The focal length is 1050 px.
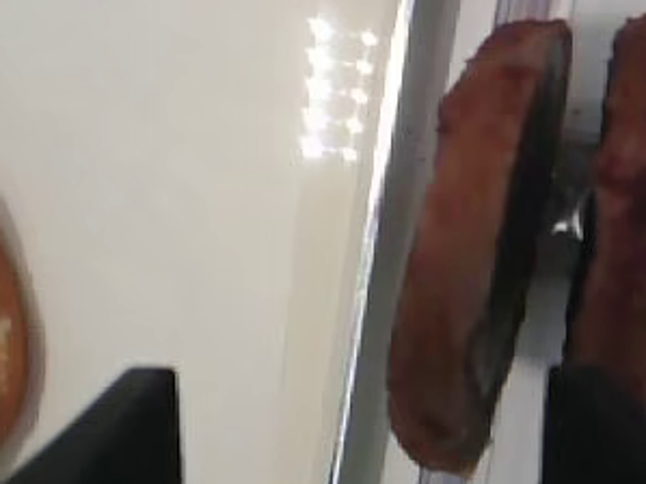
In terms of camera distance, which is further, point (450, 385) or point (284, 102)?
point (284, 102)

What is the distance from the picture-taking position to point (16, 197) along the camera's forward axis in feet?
0.93

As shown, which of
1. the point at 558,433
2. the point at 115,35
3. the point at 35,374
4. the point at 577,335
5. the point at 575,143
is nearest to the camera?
the point at 558,433

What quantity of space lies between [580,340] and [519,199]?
0.03 meters

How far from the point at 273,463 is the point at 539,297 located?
83 mm

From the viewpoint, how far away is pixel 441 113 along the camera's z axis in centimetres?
16.8

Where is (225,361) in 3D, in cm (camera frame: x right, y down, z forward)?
(-2.5, 3.1, 27.7)

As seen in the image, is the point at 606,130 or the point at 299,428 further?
the point at 299,428

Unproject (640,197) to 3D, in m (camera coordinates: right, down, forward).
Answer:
(0.048, -0.007, 0.156)

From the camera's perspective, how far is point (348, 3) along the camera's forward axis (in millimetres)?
253

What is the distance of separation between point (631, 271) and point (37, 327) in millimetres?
182

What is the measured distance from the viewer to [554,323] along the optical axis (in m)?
0.26

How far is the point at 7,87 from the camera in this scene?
27.9 centimetres

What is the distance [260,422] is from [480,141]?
5.40 inches

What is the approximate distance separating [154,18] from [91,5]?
0.02 meters

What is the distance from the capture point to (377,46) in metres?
0.25

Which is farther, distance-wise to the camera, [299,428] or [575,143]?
[299,428]

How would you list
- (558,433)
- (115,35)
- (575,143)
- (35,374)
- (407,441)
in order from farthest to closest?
(35,374)
(115,35)
(575,143)
(407,441)
(558,433)

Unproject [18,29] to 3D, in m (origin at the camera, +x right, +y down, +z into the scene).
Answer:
(-0.079, -0.055, 0.276)

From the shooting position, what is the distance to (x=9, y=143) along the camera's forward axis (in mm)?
282

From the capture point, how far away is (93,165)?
27.7cm

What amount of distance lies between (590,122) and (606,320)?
0.10 meters

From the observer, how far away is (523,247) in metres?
0.20
